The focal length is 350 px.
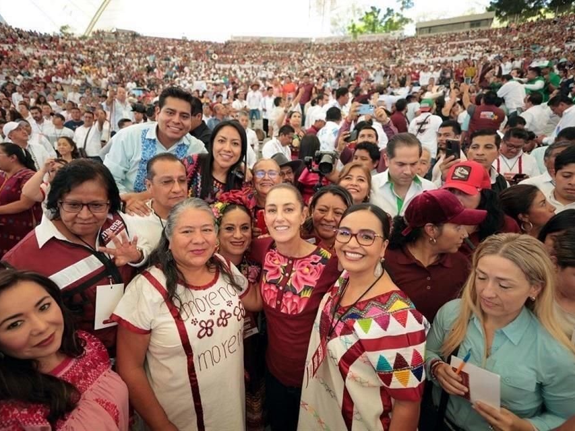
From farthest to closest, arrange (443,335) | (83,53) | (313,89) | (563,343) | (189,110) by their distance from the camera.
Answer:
(83,53) → (313,89) → (189,110) → (443,335) → (563,343)

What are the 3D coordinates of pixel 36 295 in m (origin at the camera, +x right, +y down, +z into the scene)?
(-1.02, 0.33, 1.38)

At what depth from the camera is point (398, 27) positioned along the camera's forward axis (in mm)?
58671

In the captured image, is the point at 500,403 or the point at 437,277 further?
the point at 437,277

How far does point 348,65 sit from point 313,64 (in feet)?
10.9

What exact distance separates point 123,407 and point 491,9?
44095 mm

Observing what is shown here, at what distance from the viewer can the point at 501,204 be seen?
2.63m

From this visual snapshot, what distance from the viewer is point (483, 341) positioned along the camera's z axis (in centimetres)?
163

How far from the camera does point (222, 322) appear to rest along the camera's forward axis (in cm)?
177

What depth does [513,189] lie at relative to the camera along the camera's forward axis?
2.71 metres

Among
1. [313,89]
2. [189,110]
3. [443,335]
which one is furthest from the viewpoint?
[313,89]

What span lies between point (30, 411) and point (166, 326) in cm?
57

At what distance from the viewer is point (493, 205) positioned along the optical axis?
7.88 feet

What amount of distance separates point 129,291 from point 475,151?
3.42 meters

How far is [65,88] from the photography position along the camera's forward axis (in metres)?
18.0

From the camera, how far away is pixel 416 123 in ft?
20.0

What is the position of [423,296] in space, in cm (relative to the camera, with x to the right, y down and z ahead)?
(79, 47, 205)

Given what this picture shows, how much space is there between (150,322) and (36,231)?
0.77m

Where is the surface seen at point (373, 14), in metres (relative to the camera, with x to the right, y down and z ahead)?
(14.87, -35.08, 61.08)

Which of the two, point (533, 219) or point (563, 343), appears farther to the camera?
point (533, 219)

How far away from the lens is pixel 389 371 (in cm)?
146

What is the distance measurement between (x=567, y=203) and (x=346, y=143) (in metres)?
3.07

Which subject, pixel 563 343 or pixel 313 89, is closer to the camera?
pixel 563 343
